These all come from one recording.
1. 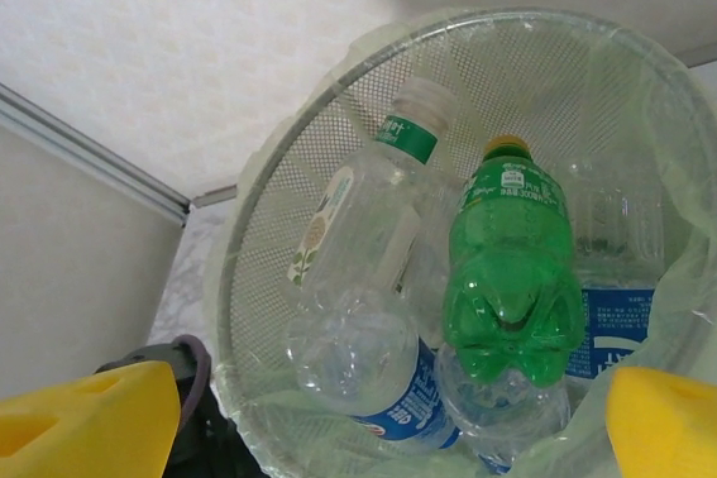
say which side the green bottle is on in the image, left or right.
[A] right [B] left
[A]
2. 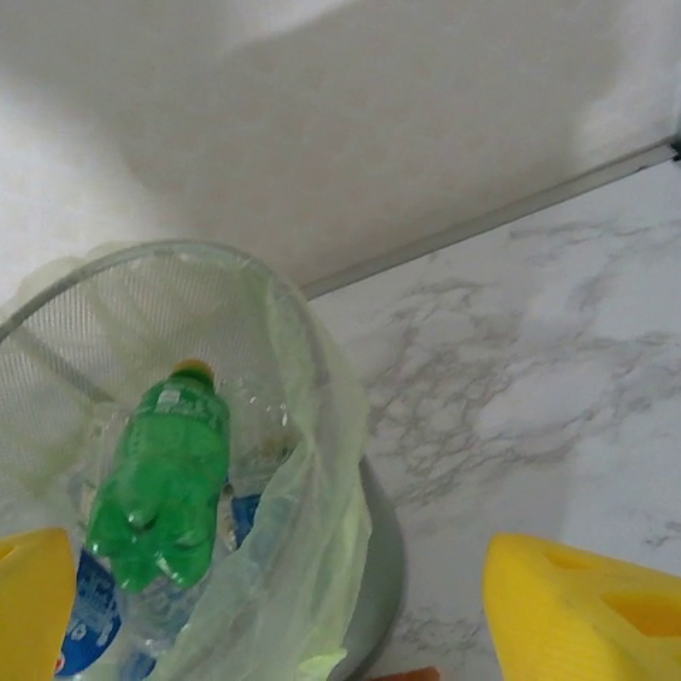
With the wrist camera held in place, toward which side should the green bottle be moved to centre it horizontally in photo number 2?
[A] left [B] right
[B]
